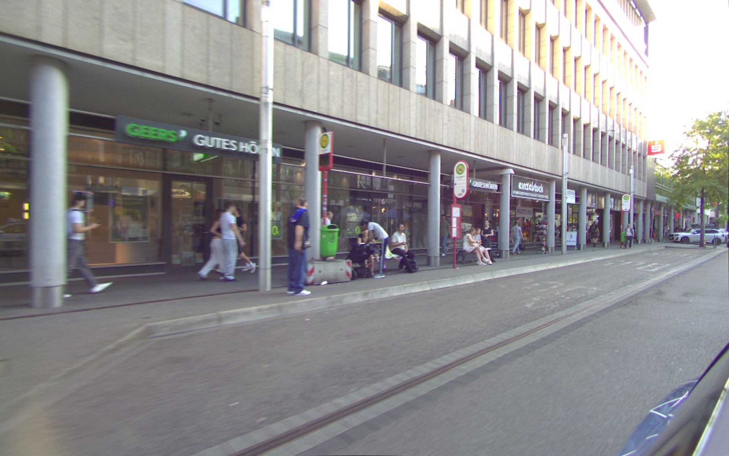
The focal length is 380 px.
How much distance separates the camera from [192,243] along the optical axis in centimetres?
1360

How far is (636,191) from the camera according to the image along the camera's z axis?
28321 millimetres

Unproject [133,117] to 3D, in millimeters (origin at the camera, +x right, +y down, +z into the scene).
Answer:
(-4043, -1823, 6744)

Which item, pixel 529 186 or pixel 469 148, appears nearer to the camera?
pixel 469 148

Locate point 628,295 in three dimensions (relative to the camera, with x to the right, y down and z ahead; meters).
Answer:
(6.04, 1.56, 8.48)

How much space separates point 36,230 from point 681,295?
1253cm

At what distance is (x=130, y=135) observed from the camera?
672 cm

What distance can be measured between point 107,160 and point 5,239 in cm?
257

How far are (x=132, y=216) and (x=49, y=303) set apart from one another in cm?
416

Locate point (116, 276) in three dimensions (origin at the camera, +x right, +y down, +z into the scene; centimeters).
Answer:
(-596, 124, 925)

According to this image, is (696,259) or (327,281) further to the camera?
(696,259)

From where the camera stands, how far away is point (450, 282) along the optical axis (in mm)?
9382

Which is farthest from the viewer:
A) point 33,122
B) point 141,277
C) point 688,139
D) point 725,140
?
point 688,139

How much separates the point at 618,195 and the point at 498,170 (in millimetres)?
22771

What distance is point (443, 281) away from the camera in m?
9.26

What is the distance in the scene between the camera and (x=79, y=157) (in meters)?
8.79

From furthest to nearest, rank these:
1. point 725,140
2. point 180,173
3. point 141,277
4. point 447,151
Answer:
point 725,140, point 447,151, point 180,173, point 141,277

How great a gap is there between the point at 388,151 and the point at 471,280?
559 centimetres

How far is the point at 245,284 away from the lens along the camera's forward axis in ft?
27.5

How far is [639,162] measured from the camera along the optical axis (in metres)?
30.9

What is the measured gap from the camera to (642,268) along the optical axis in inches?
546

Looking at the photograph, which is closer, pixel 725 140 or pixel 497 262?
pixel 497 262

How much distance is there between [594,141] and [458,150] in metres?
14.5
